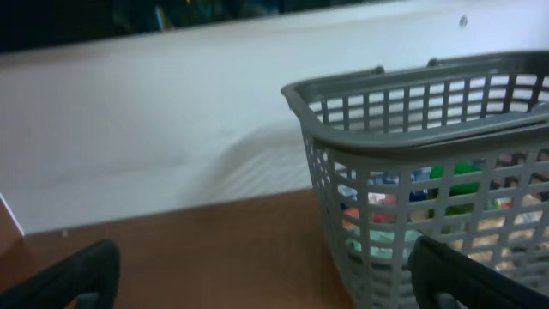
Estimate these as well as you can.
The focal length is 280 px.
The approach-axis offset between the TCP and the basket at (425, 136) is 11.7 cm.
With the gripper as reference, the basket at (425, 136) sits to the right.
